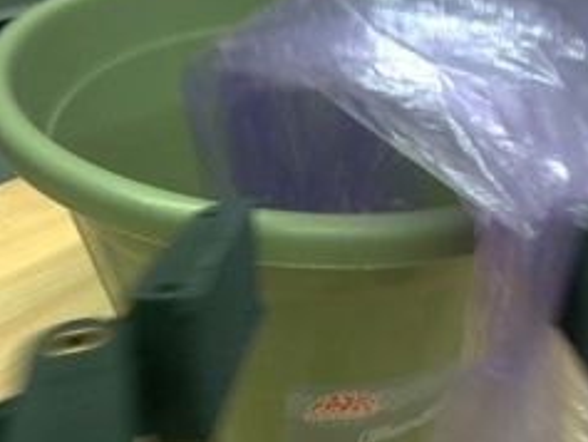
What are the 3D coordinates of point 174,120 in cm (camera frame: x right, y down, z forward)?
(-5.9, -5.1, 28.1)

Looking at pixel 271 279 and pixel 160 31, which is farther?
pixel 160 31

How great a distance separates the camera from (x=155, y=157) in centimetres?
27.7

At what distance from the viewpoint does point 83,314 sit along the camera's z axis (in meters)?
0.36

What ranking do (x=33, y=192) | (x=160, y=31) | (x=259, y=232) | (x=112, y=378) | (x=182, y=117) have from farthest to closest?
(x=33, y=192) > (x=182, y=117) > (x=160, y=31) > (x=259, y=232) > (x=112, y=378)

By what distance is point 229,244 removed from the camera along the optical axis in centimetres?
8.8

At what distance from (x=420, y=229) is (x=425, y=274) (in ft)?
0.09

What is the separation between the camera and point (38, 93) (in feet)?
0.65

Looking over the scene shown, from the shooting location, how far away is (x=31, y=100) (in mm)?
190

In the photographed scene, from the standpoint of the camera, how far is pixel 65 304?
0.36 meters

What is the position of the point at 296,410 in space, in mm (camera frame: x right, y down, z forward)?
(1, 65, 185)

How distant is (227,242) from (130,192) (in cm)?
4.6

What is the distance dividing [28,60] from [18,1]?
1935 millimetres

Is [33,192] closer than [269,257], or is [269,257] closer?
[269,257]

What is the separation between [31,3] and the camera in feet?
6.10

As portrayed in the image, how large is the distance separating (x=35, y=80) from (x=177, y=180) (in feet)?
0.34

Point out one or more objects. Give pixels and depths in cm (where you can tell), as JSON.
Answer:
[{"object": "bag", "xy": [485, 120]}, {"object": "bucket", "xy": [336, 343], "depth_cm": 15.7}]

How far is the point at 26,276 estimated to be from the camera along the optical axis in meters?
0.38
